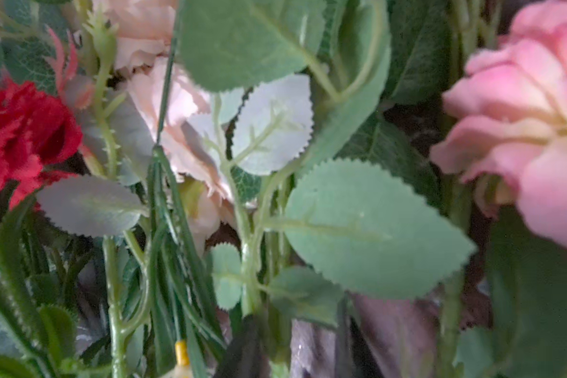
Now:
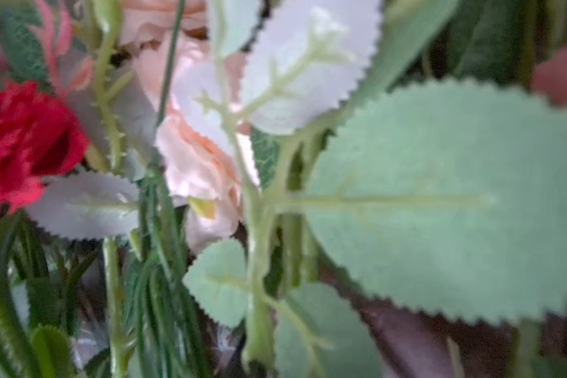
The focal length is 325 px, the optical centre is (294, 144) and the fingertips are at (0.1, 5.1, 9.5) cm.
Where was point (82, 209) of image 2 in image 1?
[84, 207]
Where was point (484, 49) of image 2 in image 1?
[415, 76]
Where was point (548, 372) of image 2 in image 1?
[475, 339]
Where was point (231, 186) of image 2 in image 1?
[215, 188]
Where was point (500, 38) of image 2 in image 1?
[428, 67]
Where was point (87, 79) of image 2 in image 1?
[88, 100]
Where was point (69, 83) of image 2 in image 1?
[73, 102]
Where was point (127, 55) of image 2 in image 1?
[122, 78]
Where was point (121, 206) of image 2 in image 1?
[118, 208]
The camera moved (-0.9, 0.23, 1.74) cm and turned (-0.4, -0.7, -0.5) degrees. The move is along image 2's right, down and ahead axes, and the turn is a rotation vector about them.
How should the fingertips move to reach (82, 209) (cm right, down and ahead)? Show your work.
In image 1: (84, 207)
Lens distortion: small
Without the rotation = (84, 207) rotated by (0.4, 0.7, 0.5) degrees = (89, 202)
Parallax in x = 89 − 82 = 7 px, too small to triangulate
Depth by eye ≈ 8.9 cm
Right of the camera = (x − centre x) × depth / focal length = (82 − 294) × 8.9 / 325 = -5.8 cm
Down from the camera = (y − centre y) × depth / focal length = (209 − 144) × 8.9 / 325 = 1.8 cm
From the fingertips = (right, down, depth) − fingertips = (-5.8, 1.8, 8.9) − (0.1, 5.1, 9.5) = (-5.9, -3.3, -0.6) cm
Between the fingers? no
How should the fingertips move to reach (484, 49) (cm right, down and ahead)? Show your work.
In image 1: (415, 76)
Lens distortion: small
Without the rotation = (415, 76) rotated by (0.4, 0.7, 0.5) degrees = (420, 74)
Parallax in x = 420 − 484 = -64 px
Pixels from centre = 420 − 294 = 126 px
Depth = (focal length × move right − pixels from centre × move ahead) / parallax = (325 × (-0.9) − 126 × 1.74) / (-64) = (-292.5 − 219.24) / (-64) = -511.74 / (-64) = 8.0 cm
Right of the camera = (x − centre x) × depth / focal length = (484 − 294) × 8.0 / 325 = 4.7 cm
Down from the camera = (y − centre y) × depth / focal length = (49 − 144) × 8.0 / 325 = -2.3 cm
From the fingertips = (right, down, depth) − fingertips = (4.7, -2.3, 8.0) − (0.1, 5.1, 9.5) = (4.6, -7.4, -1.5) cm
Between the fingers? no
